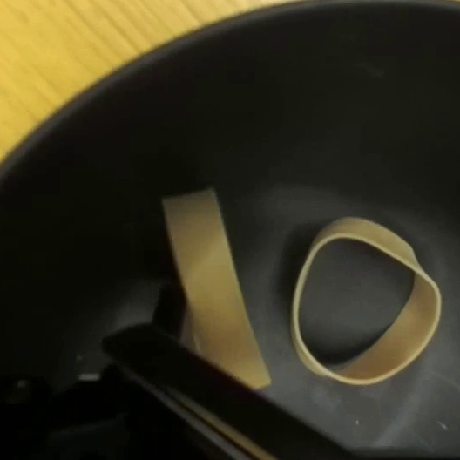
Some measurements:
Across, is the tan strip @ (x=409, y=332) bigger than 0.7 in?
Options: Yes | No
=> Yes
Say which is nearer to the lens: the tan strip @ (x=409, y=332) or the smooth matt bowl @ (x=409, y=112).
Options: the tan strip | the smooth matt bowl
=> the smooth matt bowl
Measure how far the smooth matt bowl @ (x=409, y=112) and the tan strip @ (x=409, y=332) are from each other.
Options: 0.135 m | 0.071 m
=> 0.071 m
